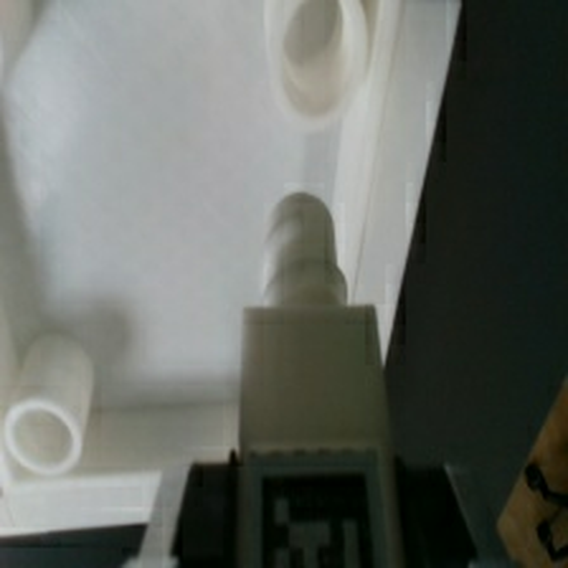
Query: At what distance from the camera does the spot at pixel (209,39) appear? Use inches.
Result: Approximately 6.3 inches.
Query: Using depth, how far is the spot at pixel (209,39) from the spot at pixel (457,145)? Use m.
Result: It comes to 0.117 metres.
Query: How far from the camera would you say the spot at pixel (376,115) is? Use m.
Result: Close to 0.171 metres.
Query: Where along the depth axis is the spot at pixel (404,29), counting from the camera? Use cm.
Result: 15.7 centimetres.
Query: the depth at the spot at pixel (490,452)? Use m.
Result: It's 0.290 metres away.
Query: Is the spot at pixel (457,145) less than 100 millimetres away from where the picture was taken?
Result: nope
